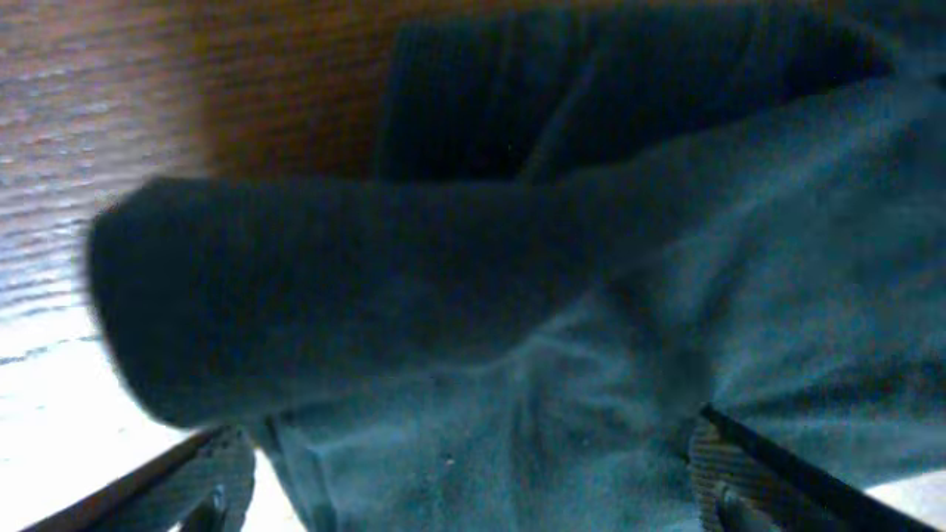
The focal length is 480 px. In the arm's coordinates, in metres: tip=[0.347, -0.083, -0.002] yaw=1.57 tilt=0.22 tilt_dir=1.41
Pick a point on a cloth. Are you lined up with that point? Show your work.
Cloth: at (562, 340)
Spot straight below the gripper: (465, 419)
Error right in the picture ≈ 0.019 m
Error up in the picture ≈ 0.018 m
Picture right, in the arm's axes = (cos(yaw), sin(yaw)) = (cos(1.57), sin(1.57)) = (0.001, 1.000)
Picture up, in the arm's axes = (-sin(yaw), cos(yaw)) = (-1.000, 0.001)
Move = error right × picture right + error up × picture up = 0.019 × (0.001, 1.000) + 0.018 × (-1.000, 0.001) = (-0.018, 0.019) m
Goal = tip + move = (0.347, -0.083) + (-0.018, 0.019) = (0.329, -0.064) m
Length of the move = √((-0.018)² + 0.019²) = 0.026 m
Lined up (within 0.02 m)? 0.026 ≥ 0.02, so no
